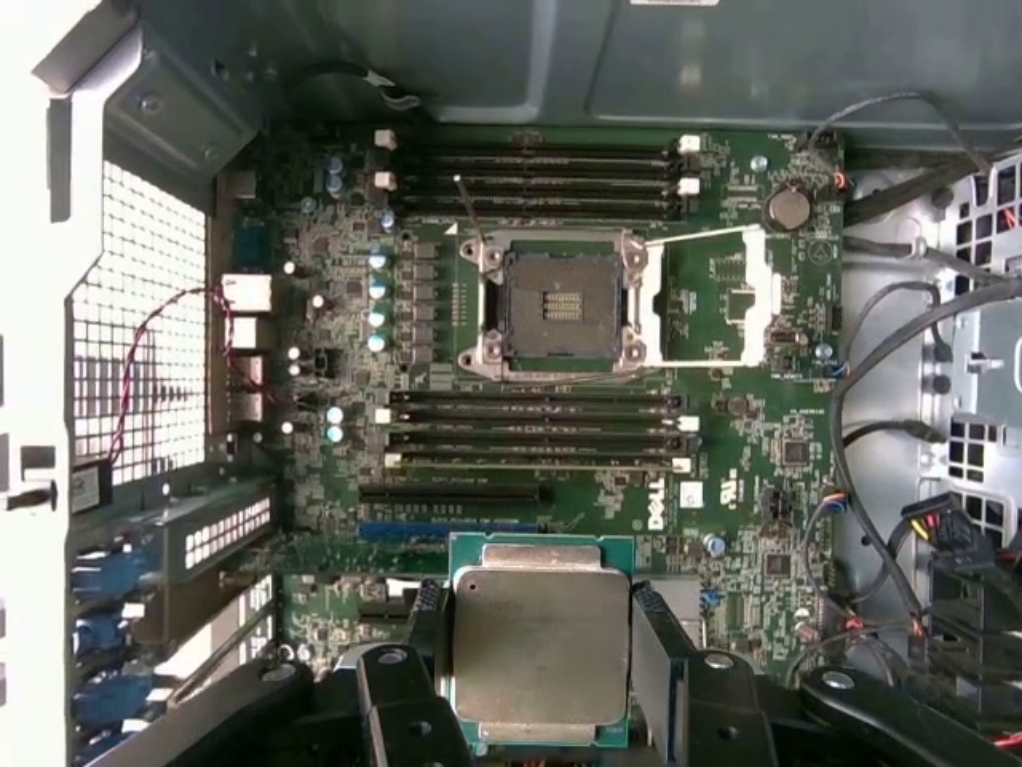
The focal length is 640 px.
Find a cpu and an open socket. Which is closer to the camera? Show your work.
Cpu: pixel (538, 647), depth ~ 15.3 cm
Open socket: pixel (556, 304), depth ~ 32.1 cm
Compare the depths: 15.3 < 32.1
Answer: cpu
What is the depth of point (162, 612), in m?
0.216
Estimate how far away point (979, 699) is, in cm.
25.5
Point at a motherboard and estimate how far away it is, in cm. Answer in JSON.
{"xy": [735, 432], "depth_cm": 32.5}
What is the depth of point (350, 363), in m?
0.324
